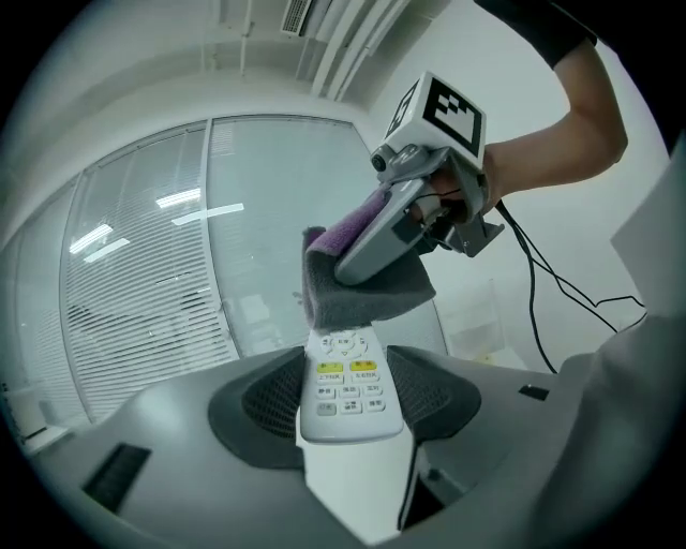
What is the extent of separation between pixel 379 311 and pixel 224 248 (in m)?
0.71

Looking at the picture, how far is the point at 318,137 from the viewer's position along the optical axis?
91.3 cm

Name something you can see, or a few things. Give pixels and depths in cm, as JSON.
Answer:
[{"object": "remote", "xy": [345, 385], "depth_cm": 7.5}, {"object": "cloth", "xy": [360, 286], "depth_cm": 13.7}]

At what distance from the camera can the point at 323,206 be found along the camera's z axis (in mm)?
813

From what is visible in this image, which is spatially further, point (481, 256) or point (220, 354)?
point (481, 256)

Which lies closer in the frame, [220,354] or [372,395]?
[372,395]

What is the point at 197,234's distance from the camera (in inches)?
21.39

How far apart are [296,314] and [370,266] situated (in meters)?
0.60

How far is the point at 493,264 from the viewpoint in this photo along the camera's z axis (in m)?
0.66

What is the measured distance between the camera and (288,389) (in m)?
0.07

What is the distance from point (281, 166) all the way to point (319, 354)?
978 millimetres

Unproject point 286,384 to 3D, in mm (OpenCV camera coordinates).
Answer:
(-28, 55, 68)

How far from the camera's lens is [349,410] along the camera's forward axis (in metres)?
0.06

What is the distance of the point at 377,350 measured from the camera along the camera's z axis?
9.6 cm

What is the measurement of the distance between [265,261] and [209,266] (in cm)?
23.2

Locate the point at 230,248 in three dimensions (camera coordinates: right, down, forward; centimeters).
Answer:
(-47.4, -10.4, 59.9)

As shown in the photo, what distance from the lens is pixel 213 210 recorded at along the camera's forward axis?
0.59 m

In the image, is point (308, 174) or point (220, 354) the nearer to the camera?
point (220, 354)
